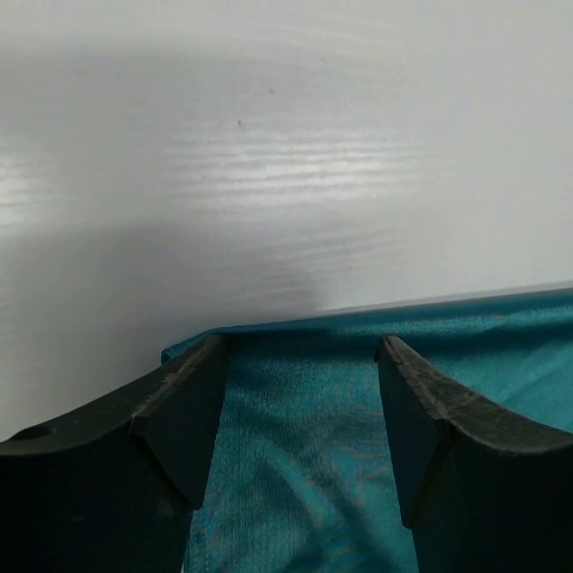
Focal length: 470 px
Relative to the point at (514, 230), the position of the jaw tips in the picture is lower.
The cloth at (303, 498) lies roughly 69 mm from the fingertips.
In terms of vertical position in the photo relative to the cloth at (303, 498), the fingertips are further up.
